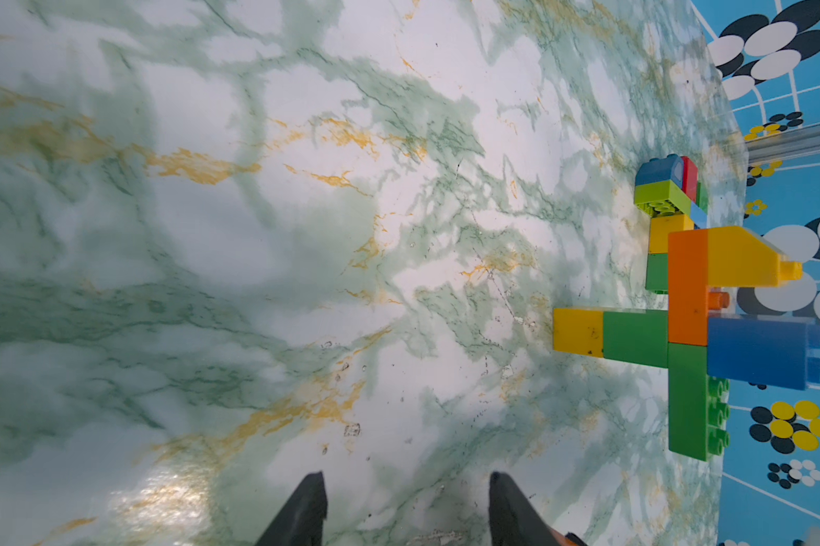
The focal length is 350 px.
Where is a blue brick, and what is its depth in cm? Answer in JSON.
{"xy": [758, 347], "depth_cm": 18.7}
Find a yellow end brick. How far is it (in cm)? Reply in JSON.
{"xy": [748, 262], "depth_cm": 19.3}
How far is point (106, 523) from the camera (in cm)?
12.0
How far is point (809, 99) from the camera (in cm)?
59.2
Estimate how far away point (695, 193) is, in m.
0.390
